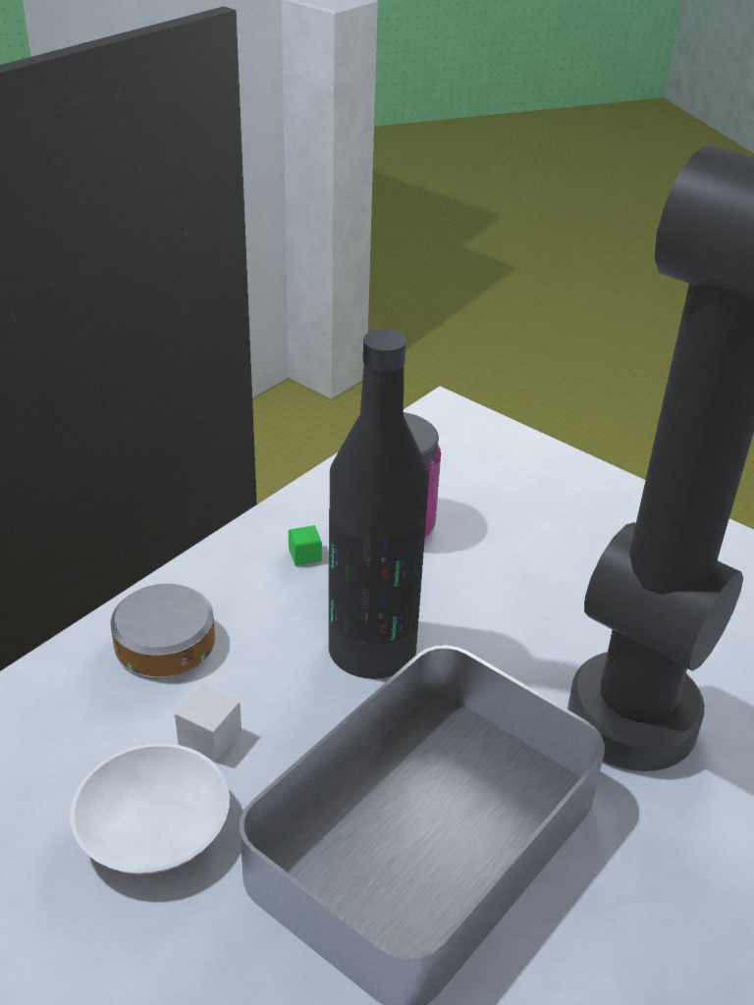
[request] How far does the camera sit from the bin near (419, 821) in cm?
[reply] 84.2 centimetres
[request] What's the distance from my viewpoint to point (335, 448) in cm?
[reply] 260.0 centimetres
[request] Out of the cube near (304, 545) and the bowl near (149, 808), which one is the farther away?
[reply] The cube
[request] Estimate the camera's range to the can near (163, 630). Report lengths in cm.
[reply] 94.5 centimetres
